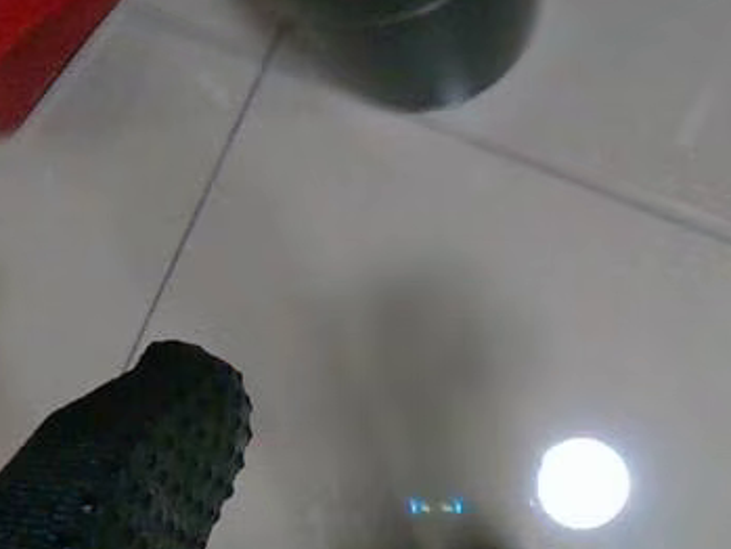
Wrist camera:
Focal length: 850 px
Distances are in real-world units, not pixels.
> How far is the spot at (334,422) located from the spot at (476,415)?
Roughly 4.4 inches.
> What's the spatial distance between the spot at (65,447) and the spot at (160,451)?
Roughly 0.3 inches.
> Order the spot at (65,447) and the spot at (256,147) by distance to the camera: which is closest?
The spot at (65,447).
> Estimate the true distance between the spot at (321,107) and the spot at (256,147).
Roughly 2.5 inches.
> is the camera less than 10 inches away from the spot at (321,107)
Nope.
